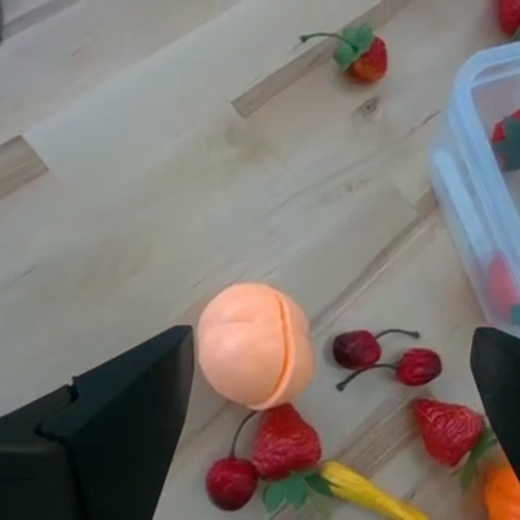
Q: how far till the fingertips are even with the peach-coloured fruit @ (253, 344)
A: 7.2 cm.
Q: For the next grasp on the peach-coloured fruit @ (253, 344), shift left or shift right?
A: Left.
